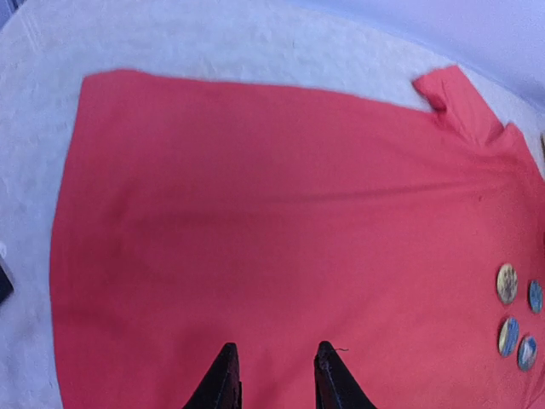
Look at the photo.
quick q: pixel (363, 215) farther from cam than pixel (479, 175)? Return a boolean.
False
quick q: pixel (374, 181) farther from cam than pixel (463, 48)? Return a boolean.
False
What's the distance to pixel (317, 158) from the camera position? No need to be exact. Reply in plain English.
26 cm from the camera.
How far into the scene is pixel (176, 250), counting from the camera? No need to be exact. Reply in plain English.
It's roughly 20 cm from the lens.
